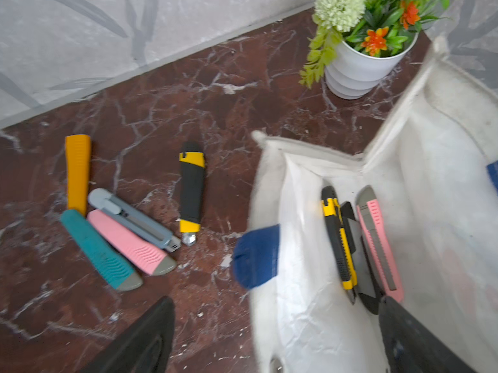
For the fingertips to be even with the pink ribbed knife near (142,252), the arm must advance 18.5cm.
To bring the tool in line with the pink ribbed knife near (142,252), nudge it left.
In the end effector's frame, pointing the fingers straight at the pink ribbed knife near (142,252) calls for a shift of 20.5cm to the left and 14.1cm down.
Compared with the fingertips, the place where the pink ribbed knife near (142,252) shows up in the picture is higher.
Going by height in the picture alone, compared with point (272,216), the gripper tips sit lower.
